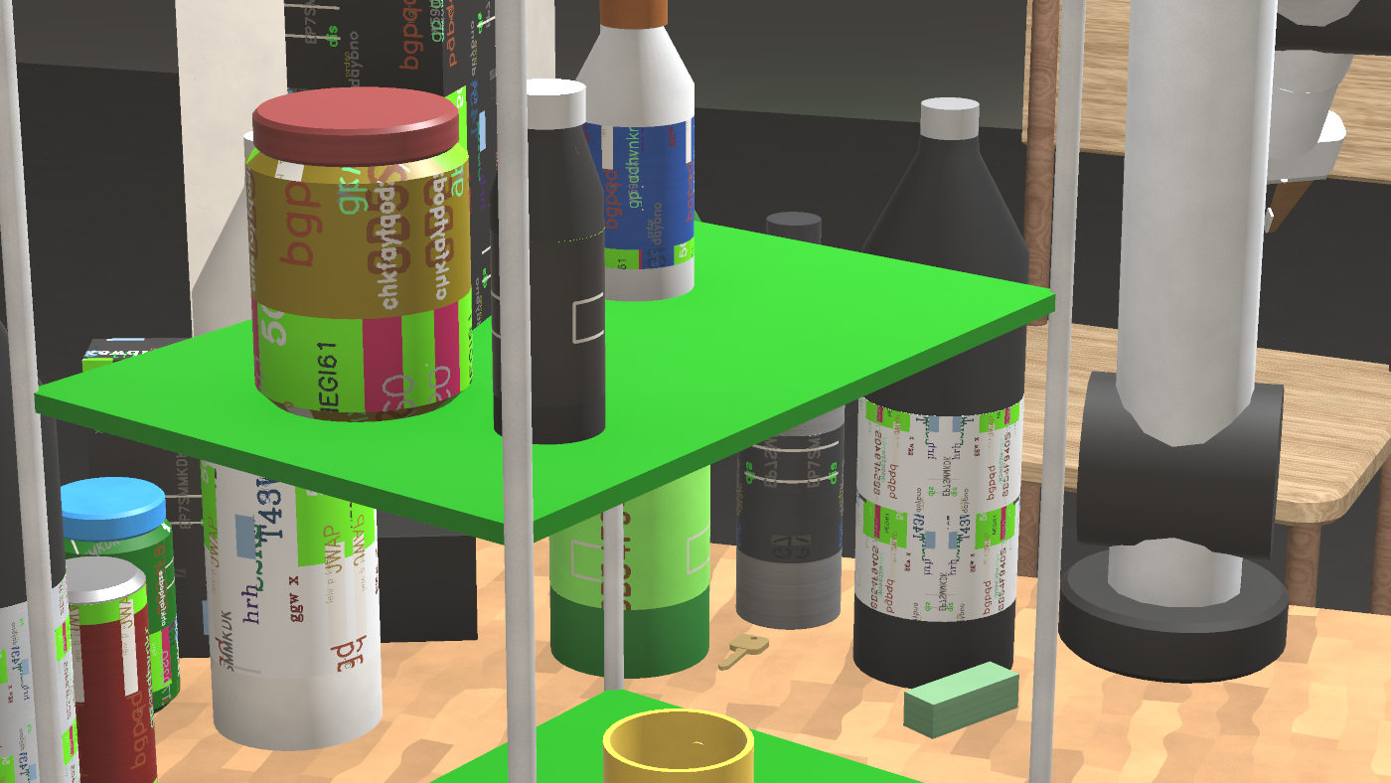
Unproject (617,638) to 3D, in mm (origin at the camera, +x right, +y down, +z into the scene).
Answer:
(-41, 130, 1545)

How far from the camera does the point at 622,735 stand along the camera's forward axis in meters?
1.286

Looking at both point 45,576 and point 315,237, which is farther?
point 45,576

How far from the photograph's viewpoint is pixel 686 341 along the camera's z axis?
1.254 meters

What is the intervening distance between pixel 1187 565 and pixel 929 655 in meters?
0.150

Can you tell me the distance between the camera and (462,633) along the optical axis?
163.6 centimetres

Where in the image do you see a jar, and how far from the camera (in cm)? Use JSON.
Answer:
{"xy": [360, 253], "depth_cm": 112.2}

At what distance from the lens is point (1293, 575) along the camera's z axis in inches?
100.76

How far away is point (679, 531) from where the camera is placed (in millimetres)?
1572

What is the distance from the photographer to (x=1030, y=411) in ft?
9.013

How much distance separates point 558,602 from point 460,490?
530mm

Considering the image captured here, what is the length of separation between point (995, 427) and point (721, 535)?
220.5 cm

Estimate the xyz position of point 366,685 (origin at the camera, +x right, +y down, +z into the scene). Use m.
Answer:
(-0.170, 0.151, 1.513)

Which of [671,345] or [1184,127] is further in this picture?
[1184,127]

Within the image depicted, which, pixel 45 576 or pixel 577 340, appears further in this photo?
pixel 45 576

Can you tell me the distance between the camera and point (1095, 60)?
2918mm

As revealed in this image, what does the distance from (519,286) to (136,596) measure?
42.6cm

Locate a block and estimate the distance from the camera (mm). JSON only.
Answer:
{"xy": [961, 700], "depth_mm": 1523}

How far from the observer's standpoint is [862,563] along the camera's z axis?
62.26 inches
